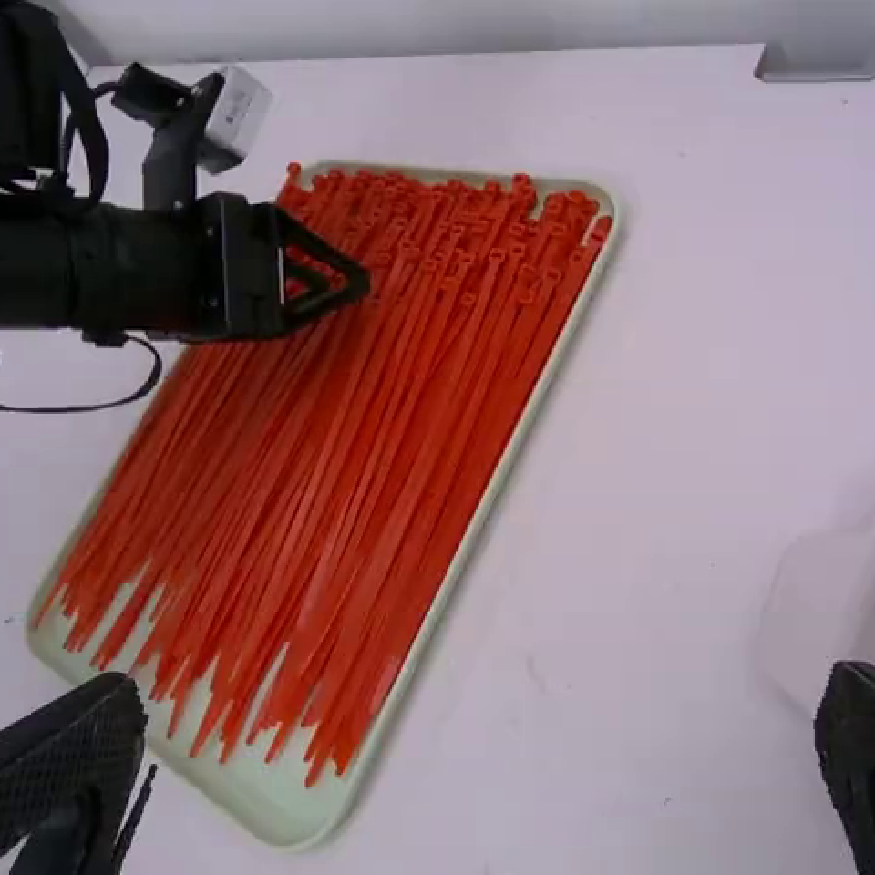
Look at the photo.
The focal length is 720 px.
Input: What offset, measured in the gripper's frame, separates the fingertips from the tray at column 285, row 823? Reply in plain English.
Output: Estimate: 8.9 centimeters to the left, 22.3 centimeters down and 14.5 centimeters forward.
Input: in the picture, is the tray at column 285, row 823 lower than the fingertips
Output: Yes.
